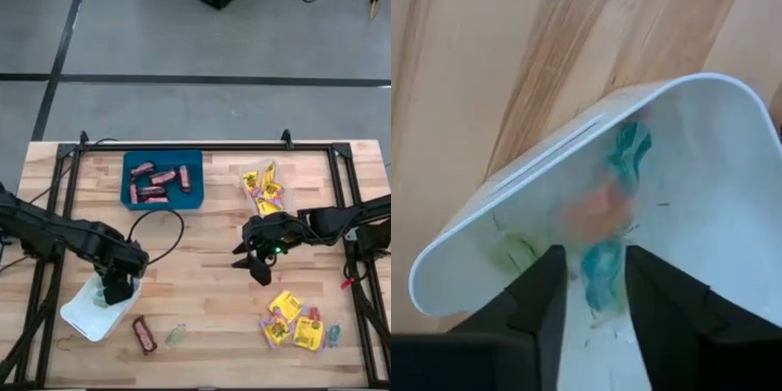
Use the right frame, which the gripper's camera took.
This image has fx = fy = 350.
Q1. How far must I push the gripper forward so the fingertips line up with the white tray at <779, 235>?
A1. Approx. 47 millimeters

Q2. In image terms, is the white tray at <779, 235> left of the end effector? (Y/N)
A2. N

